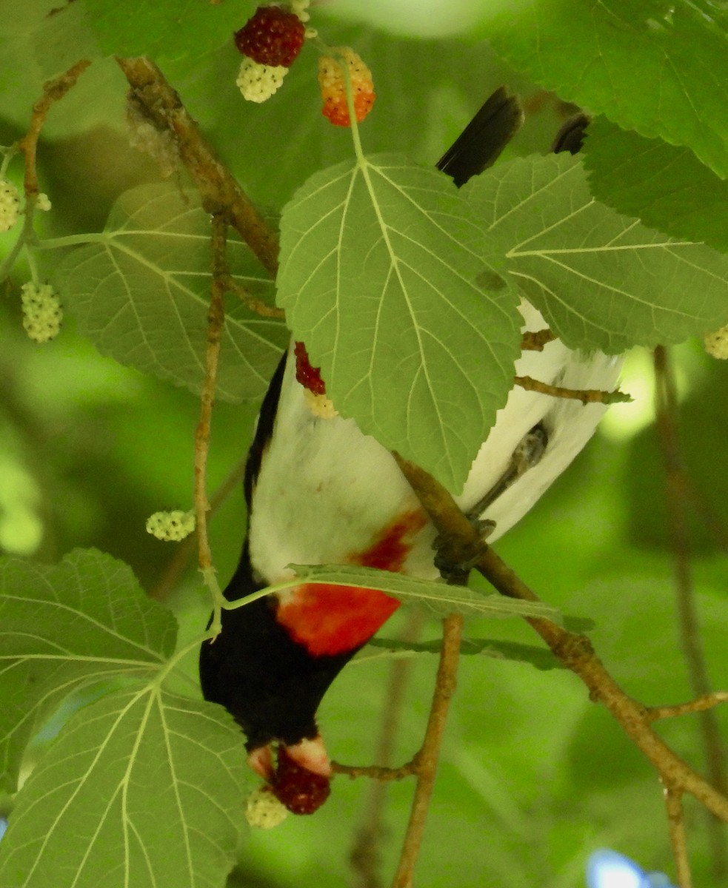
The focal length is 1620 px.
| the green leaf seen at (x=401, y=307) tip-to-tip length (cm) | 7 |
| the white unripe mulberry seen at (x=41, y=311) est. width (cm) | 1 |
| approx. length of the thin twig seen at (x=208, y=411) (cm) | 10 |
| nearer of the white unripe mulberry seen at (x=41, y=311) and the green leaf seen at (x=401, y=307) | green leaf |
